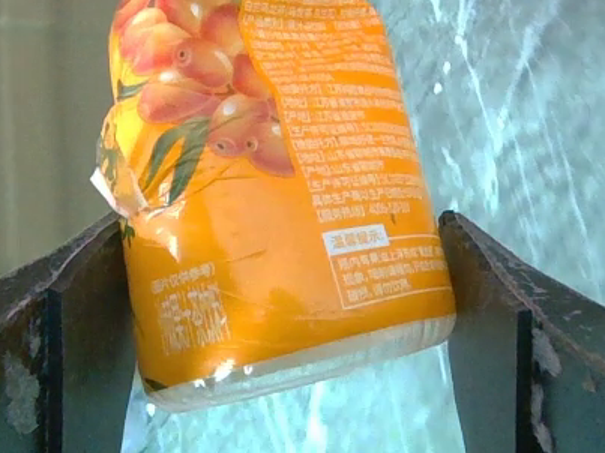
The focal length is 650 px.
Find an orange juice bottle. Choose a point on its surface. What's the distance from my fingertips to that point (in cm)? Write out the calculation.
Where the fingertips would meet: pixel (300, 221), depth ≈ 14.9 cm
Orange juice bottle: pixel (260, 182), depth ≈ 11.1 cm
Forward = object depth - fingertip depth = 11.1 - 14.9 = -3.8 cm
Right of the fingertips ≈ -0.5 cm
Down from the fingertips ≈ -1.1 cm
Distance = √(forward² + right² + down²) = √((-3.8)² + (-0.5)² + (-1.1)²) = 4.0 cm
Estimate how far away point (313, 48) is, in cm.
12.7
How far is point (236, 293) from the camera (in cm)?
10.5
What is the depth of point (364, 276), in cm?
11.0
